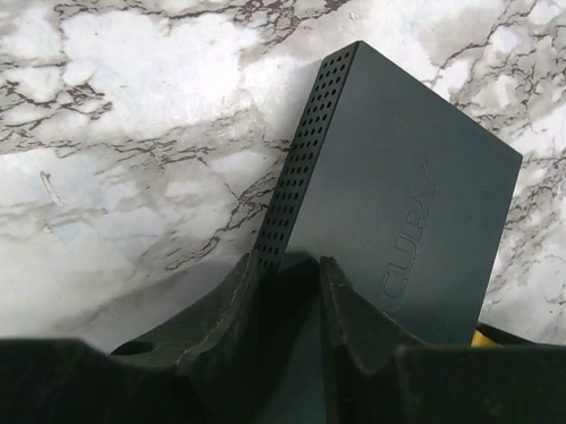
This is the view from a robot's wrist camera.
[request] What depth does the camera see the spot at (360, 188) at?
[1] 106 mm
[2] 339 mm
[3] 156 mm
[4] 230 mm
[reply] 3
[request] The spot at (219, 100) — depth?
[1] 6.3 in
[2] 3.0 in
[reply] 1
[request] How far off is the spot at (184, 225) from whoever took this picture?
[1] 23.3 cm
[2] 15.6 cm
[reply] 2
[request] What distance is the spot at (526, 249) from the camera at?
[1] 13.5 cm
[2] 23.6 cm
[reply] 2
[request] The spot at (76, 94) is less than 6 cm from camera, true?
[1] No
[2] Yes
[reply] 1
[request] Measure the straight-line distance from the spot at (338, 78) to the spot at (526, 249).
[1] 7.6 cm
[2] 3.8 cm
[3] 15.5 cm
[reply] 3
